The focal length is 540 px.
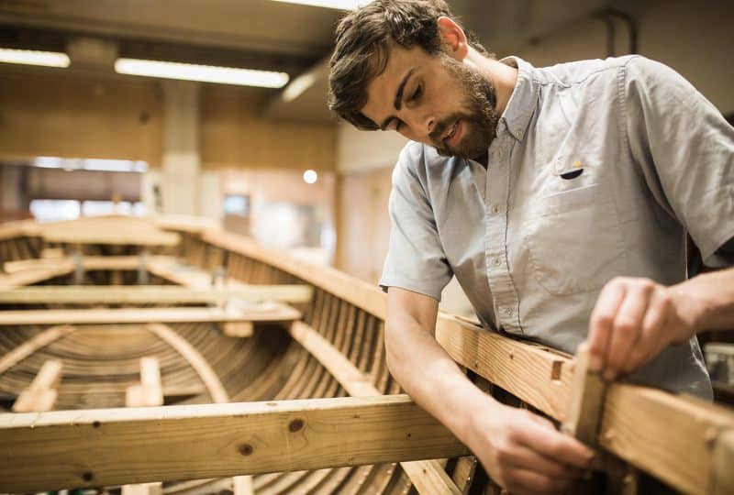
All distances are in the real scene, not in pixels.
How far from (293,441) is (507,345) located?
1.63 feet

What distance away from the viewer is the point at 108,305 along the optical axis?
5.33m

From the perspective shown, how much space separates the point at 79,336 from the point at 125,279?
6.81ft

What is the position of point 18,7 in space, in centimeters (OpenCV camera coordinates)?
(-425, -293, 662)

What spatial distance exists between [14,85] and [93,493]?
9531 mm

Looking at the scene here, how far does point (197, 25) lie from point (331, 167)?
440 cm

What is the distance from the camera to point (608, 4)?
421 centimetres

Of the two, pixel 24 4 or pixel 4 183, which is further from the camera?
pixel 4 183

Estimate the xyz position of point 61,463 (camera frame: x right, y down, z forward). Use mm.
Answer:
(-577, 409, 1025)

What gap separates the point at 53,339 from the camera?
3.74 m

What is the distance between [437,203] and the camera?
1.32 metres

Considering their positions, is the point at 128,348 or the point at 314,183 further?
the point at 314,183

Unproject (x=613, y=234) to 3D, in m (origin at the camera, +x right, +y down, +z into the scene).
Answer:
(0.48, -0.03, 1.05)

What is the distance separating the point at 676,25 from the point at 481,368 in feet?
12.8

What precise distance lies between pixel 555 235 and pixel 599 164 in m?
0.16

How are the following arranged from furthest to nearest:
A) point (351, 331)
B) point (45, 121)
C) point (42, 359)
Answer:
1. point (45, 121)
2. point (42, 359)
3. point (351, 331)

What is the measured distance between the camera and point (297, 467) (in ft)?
3.73

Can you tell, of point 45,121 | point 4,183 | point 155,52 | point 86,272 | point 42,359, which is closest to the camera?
point 42,359

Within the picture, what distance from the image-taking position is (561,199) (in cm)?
108

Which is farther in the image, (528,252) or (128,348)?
(128,348)

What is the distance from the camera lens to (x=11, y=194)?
14070mm

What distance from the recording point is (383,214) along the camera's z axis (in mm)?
9109

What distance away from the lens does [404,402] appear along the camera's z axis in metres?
1.19
